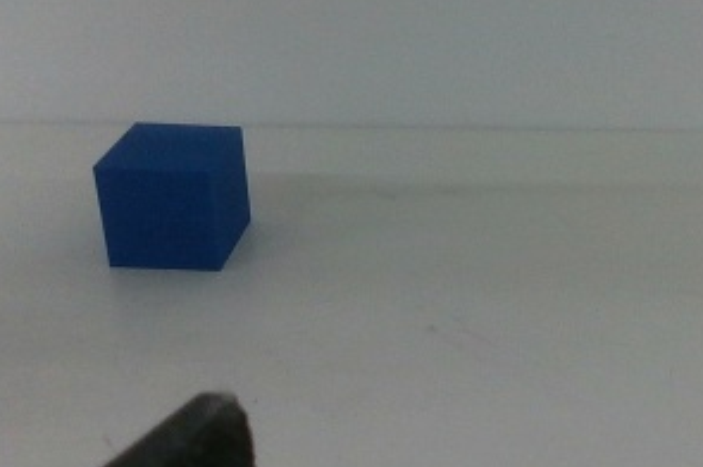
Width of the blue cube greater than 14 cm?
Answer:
no
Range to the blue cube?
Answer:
48.1 cm
